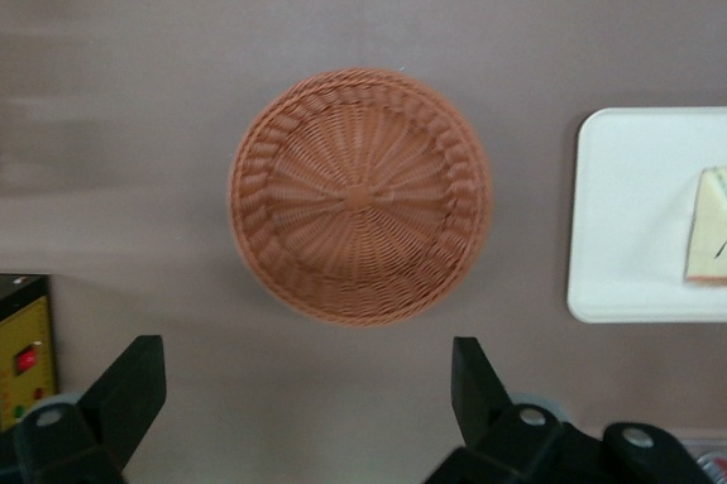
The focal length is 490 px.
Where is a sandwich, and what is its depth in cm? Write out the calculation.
Pixel: (714, 244)
Opposite edges: (717, 167), (717, 283)
Size in the image = 283 − 167 = 116 px
Real size ≈ 14.6 cm
Distance = focal length × real size / size in the image = 490 × 14.6 / 116 = 61.7 cm
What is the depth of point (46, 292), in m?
0.61
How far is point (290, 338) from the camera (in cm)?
63.1
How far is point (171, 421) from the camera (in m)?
0.65
